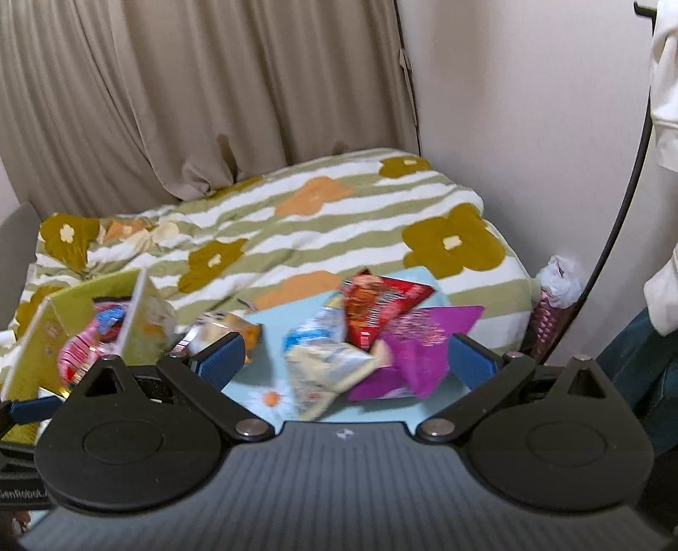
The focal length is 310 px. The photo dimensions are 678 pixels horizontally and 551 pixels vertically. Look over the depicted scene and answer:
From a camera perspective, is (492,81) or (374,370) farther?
(492,81)

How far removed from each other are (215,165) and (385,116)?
0.839 meters

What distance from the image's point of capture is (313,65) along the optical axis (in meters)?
1.214

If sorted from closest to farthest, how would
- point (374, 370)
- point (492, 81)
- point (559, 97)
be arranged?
point (374, 370)
point (559, 97)
point (492, 81)

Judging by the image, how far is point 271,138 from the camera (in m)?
1.367

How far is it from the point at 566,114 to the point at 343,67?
997 mm

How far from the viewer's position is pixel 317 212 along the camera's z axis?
1.013 metres

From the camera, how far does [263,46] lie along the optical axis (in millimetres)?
1150

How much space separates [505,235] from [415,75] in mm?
826

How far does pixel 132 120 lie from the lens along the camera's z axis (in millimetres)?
1083

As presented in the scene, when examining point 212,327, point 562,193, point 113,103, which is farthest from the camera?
point 113,103

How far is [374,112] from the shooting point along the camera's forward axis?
1.397 m

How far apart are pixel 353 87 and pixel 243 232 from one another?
849 millimetres

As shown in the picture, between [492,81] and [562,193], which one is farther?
[492,81]

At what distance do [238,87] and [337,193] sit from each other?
2.250 feet

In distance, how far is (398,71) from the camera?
125.5 centimetres

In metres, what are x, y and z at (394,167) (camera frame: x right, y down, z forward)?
(0.199, -0.357, 1.172)

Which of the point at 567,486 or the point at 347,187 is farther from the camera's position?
the point at 347,187

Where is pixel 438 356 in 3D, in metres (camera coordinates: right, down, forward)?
(0.088, 0.089, 0.273)

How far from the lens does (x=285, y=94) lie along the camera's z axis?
1290 millimetres

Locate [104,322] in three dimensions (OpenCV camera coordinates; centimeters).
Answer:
(-35.8, 9.4, 37.0)

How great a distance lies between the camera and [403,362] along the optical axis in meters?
0.276

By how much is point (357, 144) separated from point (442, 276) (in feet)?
3.209
